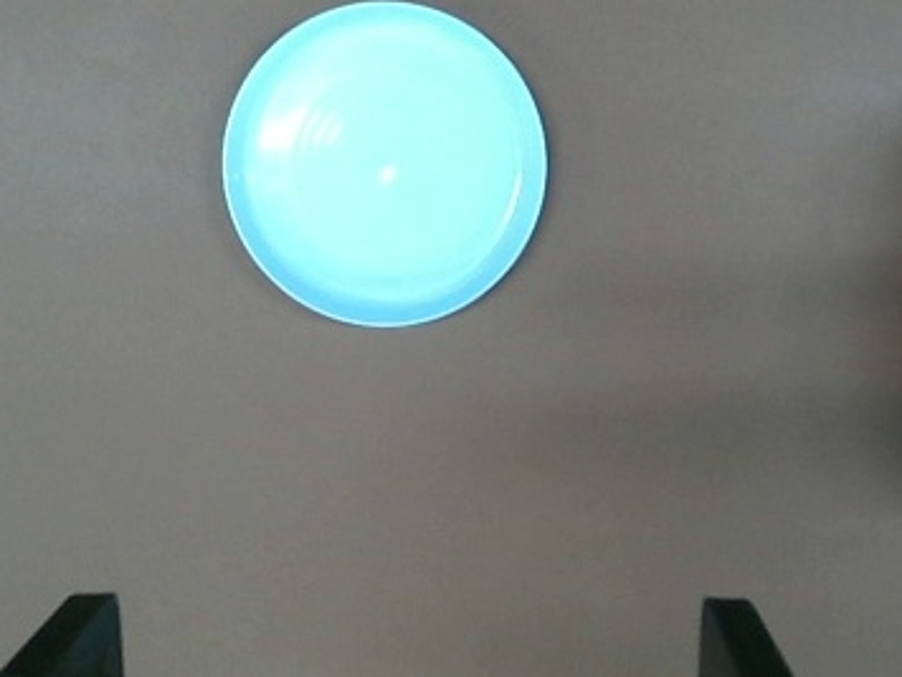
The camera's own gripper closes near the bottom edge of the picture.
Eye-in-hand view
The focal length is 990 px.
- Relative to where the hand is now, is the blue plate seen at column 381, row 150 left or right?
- Left
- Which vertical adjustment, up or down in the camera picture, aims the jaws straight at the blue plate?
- Up
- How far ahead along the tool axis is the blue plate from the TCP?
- 422 mm
